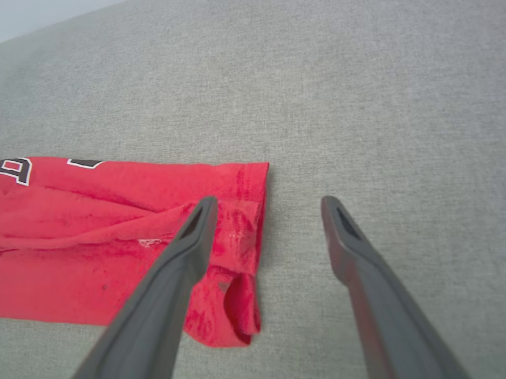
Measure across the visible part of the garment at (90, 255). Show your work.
Real span ≈ 12.9 cm
Endpoints: (88, 323), (94, 160)
Span in pixels = √((94 - 88)² + (323 - 160)²) = 163 px
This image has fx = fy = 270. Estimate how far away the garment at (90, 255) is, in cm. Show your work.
Depth = focal length × real span / span in pixels = 270 × 12.9 / 163 = 21.4 cm
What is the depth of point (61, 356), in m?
0.20
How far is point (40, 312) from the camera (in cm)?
20.4
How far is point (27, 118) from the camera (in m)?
0.30
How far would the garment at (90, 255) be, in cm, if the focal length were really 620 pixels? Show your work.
Depth = focal length × real span / span in pixels = 620 × 12.9 / 163 = 49.1 cm
